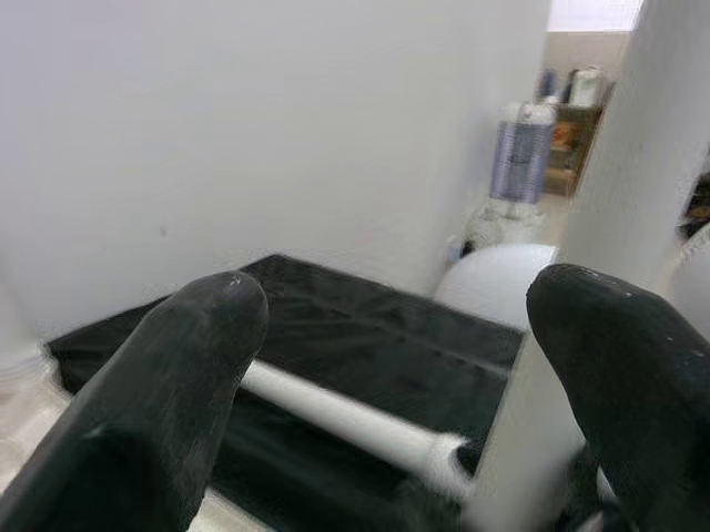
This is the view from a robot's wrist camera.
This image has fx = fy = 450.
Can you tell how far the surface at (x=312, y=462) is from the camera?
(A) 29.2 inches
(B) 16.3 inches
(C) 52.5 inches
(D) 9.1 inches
B
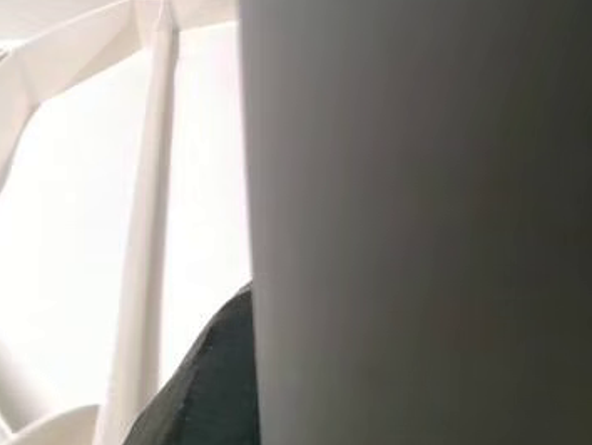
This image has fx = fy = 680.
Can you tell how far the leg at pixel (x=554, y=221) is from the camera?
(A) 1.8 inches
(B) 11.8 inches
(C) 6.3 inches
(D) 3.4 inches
A
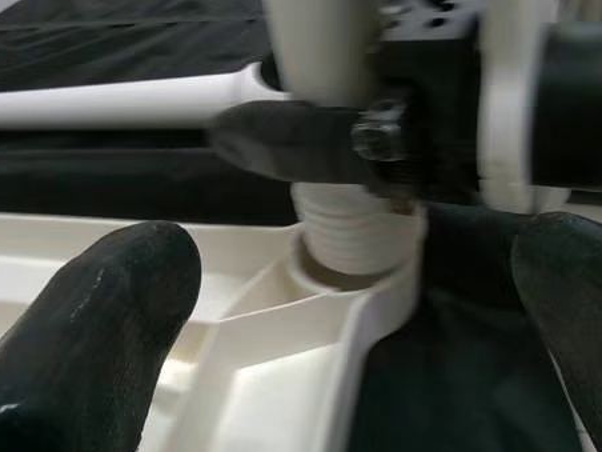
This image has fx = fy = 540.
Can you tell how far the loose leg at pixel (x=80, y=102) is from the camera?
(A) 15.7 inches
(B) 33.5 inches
A
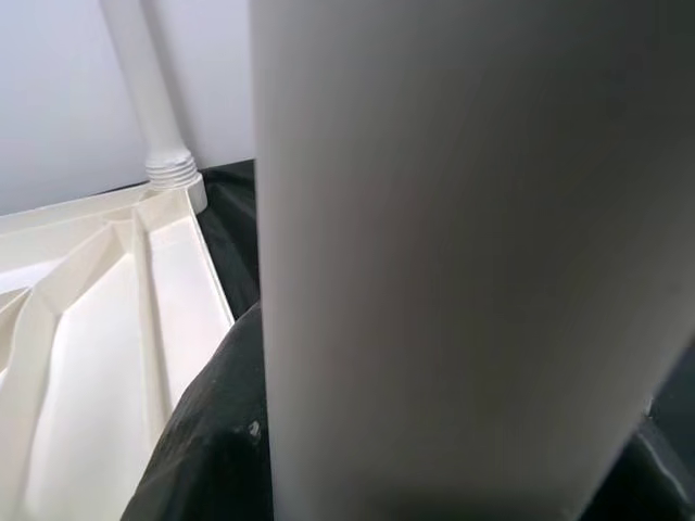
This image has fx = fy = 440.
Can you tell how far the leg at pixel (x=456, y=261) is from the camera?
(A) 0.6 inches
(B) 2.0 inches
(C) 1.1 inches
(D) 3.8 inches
B
